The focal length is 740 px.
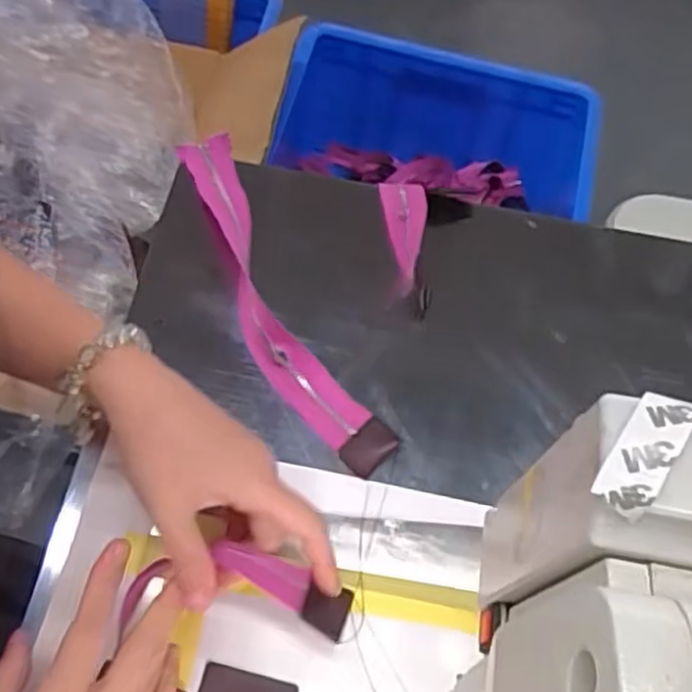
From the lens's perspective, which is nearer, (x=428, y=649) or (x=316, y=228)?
(x=428, y=649)

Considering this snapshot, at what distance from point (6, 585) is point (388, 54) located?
0.712 meters

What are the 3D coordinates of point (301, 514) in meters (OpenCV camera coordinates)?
(-0.023, 0.086, 0.374)

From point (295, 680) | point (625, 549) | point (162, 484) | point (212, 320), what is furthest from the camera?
point (212, 320)

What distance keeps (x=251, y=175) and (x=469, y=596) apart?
33.3 cm

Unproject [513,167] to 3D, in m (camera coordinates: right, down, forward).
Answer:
(0.216, -0.231, 0.985)

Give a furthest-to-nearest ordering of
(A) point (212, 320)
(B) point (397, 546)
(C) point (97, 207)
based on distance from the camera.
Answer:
(C) point (97, 207) → (A) point (212, 320) → (B) point (397, 546)

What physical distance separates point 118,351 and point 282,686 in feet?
0.656

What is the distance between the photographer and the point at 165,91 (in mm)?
808

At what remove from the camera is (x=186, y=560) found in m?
0.343

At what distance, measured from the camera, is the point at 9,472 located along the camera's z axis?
0.587 meters

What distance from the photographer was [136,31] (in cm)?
83.8

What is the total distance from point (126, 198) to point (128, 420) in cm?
42.2

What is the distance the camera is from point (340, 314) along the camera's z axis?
1.664 ft

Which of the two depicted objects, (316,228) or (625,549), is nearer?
(625,549)

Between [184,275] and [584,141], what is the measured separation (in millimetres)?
622

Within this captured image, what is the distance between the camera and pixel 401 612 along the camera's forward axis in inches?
16.29

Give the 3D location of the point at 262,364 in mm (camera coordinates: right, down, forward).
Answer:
(-55, 12, 483)

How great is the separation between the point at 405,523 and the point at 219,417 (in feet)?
0.443

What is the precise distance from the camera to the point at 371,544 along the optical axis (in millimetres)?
434

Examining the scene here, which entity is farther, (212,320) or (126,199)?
(126,199)

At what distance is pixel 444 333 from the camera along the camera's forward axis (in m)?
0.515

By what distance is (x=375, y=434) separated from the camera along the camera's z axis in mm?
464
